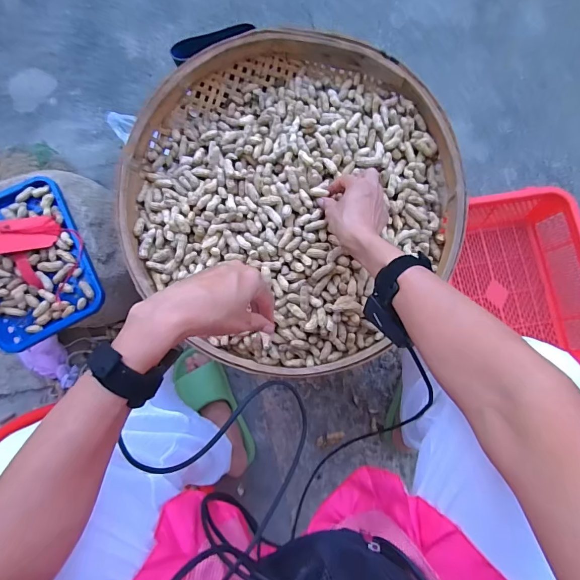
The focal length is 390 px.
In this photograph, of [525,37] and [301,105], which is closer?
[301,105]

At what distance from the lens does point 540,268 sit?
911mm

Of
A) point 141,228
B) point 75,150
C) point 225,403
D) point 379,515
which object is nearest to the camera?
point 379,515

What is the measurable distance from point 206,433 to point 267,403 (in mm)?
206

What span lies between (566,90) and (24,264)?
1.41 metres

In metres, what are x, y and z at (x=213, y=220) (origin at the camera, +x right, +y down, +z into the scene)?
(-0.114, -0.103, 0.575)

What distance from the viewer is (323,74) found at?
0.66 m

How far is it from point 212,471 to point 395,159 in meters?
0.58

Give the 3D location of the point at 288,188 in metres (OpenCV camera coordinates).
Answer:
(-0.003, -0.153, 0.581)

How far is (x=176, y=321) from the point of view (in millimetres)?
306

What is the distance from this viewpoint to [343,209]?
1.598ft

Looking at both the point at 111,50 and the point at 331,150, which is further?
the point at 111,50

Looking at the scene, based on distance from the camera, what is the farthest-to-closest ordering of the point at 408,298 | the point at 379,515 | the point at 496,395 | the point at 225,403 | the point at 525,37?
the point at 525,37, the point at 225,403, the point at 379,515, the point at 408,298, the point at 496,395

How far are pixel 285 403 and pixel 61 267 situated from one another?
0.48 meters

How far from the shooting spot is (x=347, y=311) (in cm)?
54.3

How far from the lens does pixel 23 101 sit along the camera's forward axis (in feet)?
3.29

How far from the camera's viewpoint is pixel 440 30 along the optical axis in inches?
43.80

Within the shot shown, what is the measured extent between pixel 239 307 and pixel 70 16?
4.071 feet

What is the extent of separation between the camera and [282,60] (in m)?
0.65

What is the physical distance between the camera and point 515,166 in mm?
1005

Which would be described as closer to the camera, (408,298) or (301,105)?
(408,298)

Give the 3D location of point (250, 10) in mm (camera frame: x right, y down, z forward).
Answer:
(-113, -807, 1114)

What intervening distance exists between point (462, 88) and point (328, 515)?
3.580 feet
